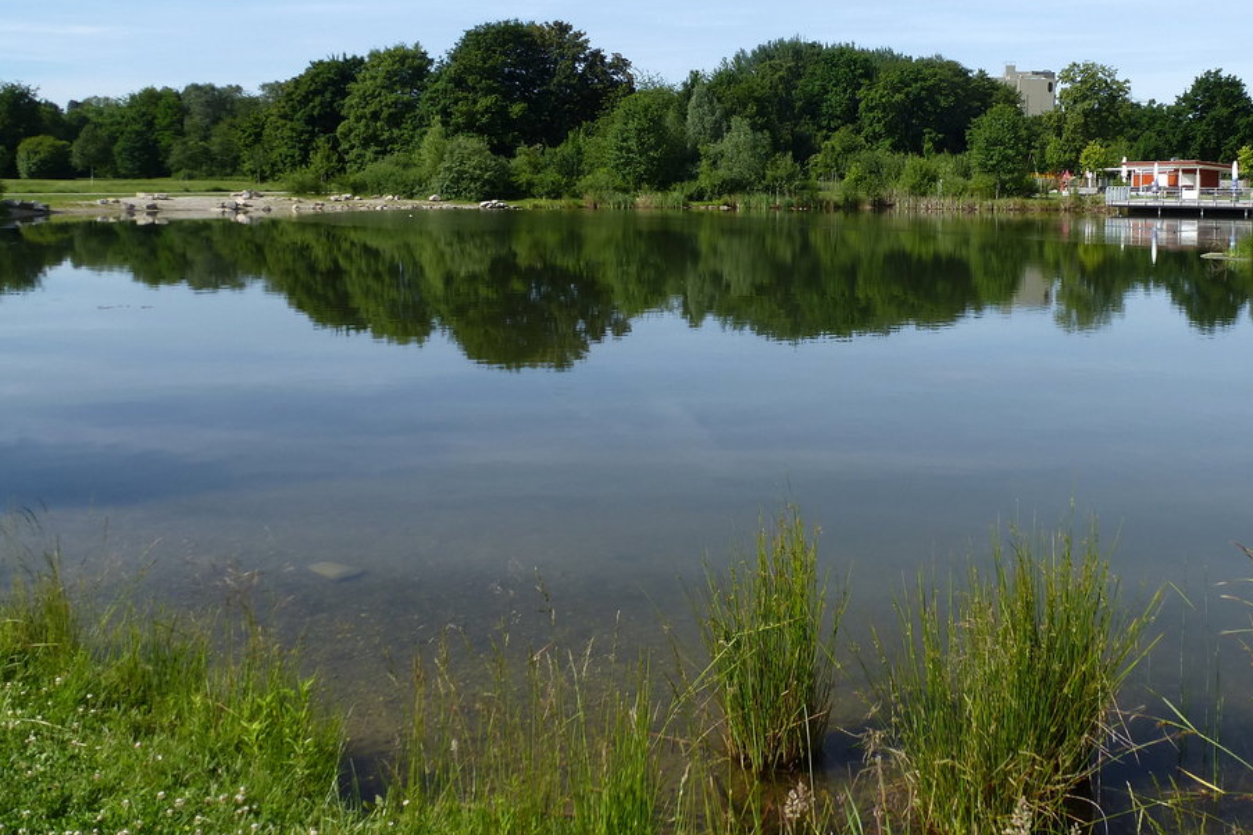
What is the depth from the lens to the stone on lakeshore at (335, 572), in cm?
636.3
